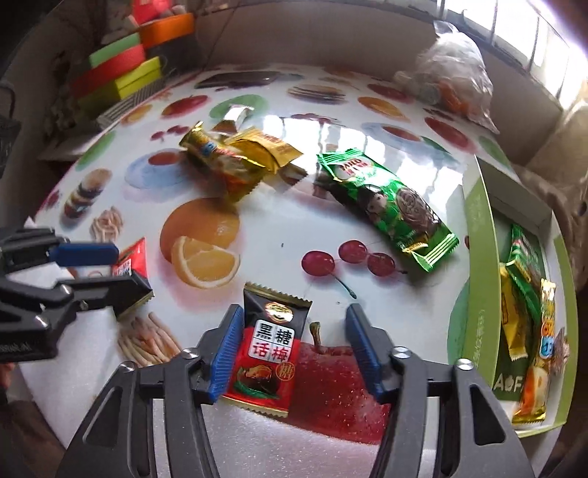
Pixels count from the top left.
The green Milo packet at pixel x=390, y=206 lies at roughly fifteen centimetres from the camera.
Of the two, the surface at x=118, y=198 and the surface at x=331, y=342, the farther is the surface at x=118, y=198.
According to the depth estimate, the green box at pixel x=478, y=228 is fourteen centimetres from the camera.
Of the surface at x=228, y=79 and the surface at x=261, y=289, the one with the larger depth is the surface at x=228, y=79.
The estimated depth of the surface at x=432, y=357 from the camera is eleven centimetres.
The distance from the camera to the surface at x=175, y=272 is fourteen centimetres.
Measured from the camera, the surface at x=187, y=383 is six centimetres away.
